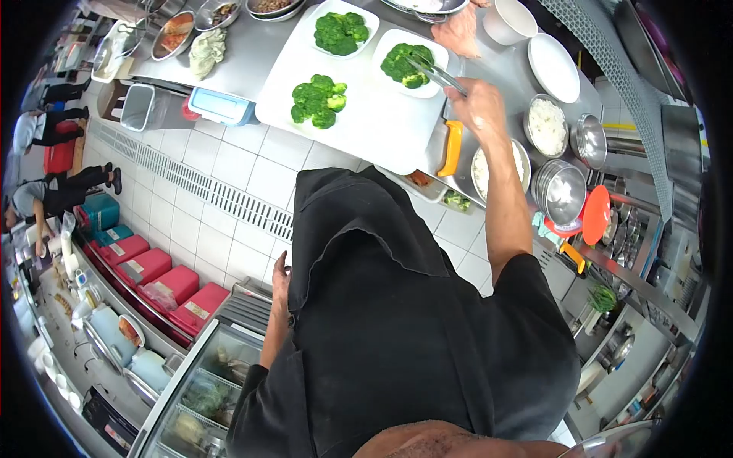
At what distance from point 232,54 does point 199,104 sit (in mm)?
586

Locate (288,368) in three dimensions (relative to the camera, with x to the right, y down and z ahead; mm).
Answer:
(-77, 152, 212)

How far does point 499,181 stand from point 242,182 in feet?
4.80

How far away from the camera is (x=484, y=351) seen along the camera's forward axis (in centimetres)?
16.6

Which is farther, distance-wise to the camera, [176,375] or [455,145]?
[176,375]

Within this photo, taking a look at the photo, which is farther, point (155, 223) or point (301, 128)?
point (155, 223)

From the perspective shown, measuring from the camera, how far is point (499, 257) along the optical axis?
341 millimetres

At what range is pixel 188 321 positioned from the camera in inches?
42.77

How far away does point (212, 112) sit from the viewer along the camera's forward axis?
32.44 inches

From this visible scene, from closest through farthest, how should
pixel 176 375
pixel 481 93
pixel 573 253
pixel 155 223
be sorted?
1. pixel 481 93
2. pixel 573 253
3. pixel 176 375
4. pixel 155 223

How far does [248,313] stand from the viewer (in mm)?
1260

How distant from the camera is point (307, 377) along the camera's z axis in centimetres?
18.7

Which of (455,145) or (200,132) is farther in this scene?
(200,132)

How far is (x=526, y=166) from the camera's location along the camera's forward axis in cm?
44.7

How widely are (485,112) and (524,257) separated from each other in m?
0.23

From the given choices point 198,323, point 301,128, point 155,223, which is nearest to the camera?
point 301,128

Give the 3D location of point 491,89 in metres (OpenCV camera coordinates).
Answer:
(0.191, -0.199, 0.256)

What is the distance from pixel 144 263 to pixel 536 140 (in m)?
2.34

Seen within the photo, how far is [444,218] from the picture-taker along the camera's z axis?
147.6cm

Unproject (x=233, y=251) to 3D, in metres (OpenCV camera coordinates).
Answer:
(-0.920, 0.176, 1.529)

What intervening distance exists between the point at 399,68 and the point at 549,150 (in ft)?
1.42

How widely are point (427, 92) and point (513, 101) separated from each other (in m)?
0.27

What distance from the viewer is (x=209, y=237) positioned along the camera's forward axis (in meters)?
1.48
